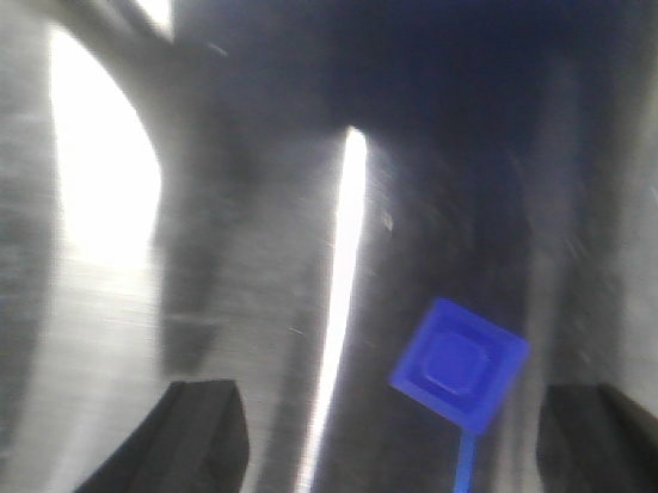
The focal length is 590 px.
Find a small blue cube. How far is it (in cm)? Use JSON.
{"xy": [460, 364], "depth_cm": 25.1}
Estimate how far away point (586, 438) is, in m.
0.095
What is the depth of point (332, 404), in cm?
32.1
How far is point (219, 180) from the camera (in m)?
0.375
